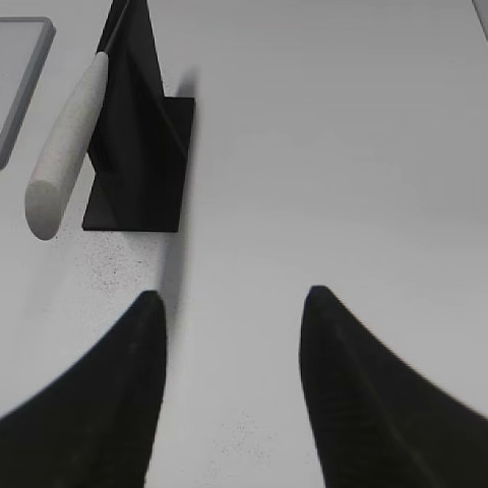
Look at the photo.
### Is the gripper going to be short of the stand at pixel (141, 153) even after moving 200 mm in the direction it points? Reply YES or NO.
YES

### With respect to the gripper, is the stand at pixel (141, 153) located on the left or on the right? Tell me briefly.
Left, that's it.

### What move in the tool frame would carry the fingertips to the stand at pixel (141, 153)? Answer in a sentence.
Go 68 mm left, 38 mm down and 285 mm forward.

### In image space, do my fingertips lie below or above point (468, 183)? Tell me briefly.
In the photo, the fingertips are below point (468, 183).

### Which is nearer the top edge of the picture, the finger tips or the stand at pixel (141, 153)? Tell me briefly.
The stand at pixel (141, 153) is closer to the top edge than the finger tips.

